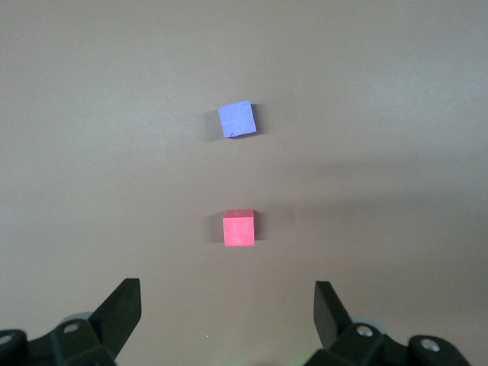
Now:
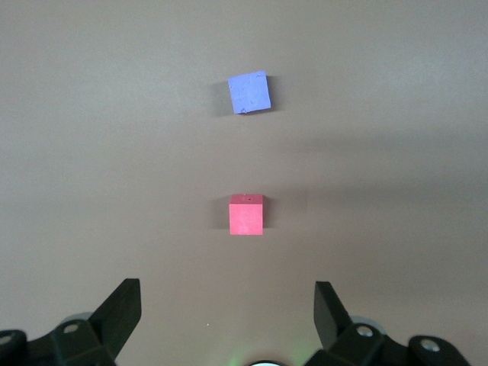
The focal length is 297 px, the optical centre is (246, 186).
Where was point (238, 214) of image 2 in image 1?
[231, 227]
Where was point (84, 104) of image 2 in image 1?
[91, 135]
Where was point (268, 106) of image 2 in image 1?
[254, 130]
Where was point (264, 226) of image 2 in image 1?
[257, 238]
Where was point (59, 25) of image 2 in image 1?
[71, 68]
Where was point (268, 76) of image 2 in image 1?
[253, 104]
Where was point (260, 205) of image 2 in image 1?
[251, 218]
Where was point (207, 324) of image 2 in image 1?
[207, 336]
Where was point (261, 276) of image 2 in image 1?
[256, 286]
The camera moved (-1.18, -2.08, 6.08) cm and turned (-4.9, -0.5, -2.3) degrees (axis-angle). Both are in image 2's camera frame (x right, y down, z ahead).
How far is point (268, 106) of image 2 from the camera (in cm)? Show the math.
Match in image 1: (254, 130)
Lens distortion: small
Without the rotation = (254, 130) rotated by (4.9, 0.5, 2.3) degrees = (260, 104)
Shift in x = 260 - 268 = -8 px, too small to triangulate
Depth ≈ 48.3 cm
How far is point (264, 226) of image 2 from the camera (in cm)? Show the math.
Match in image 1: (257, 238)
Lens distortion: small
Without the rotation = (257, 238) rotated by (4.9, 0.5, 2.3) degrees = (258, 213)
Shift in y = 213 - 226 = -13 px
Pixels from centre = 213 - 186 = 27 px
Depth = (focal length * move down - pixels from centre * move ahead) / shift = (297 * (-2.08) - 27 * 6.08) / (-13) = (-617.76 - 164.16) / (-13) = -781.92 / (-13) = 60.1 cm
